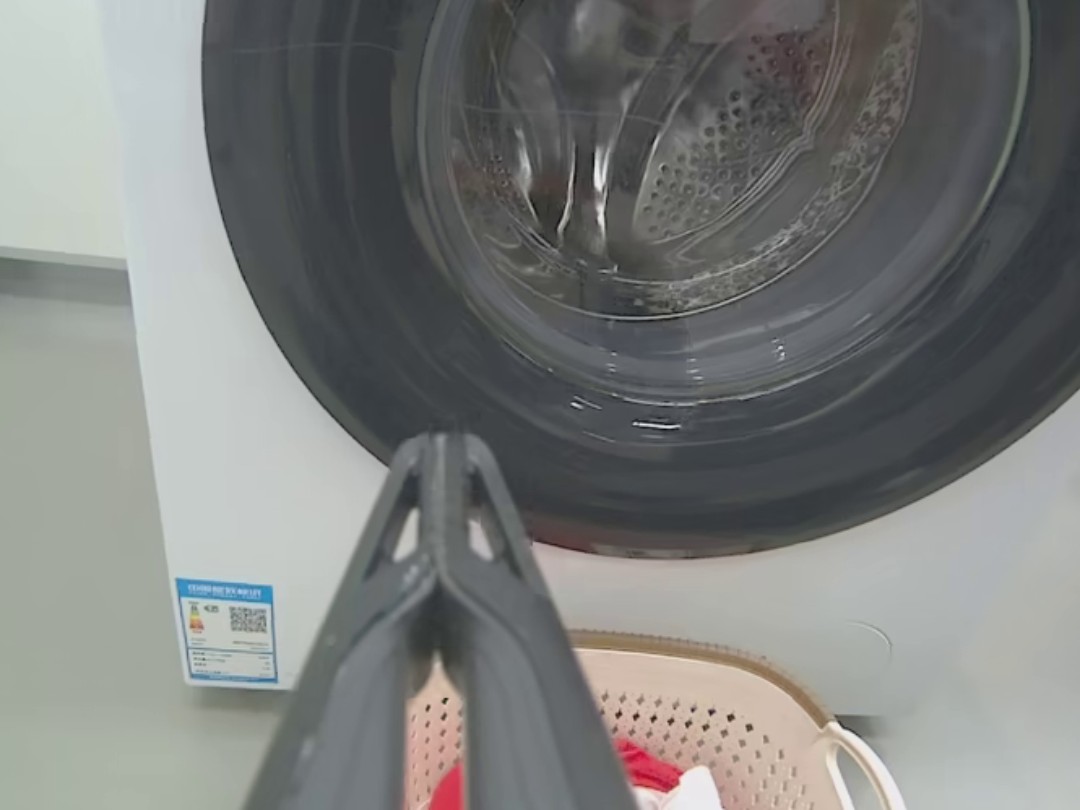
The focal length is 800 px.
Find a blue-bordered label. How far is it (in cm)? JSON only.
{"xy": [223, 607], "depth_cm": 55.3}
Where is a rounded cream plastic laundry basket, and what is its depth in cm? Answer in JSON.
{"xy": [699, 702], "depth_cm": 53.5}
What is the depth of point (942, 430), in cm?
44.6
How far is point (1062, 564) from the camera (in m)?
0.904
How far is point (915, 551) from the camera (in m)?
0.533
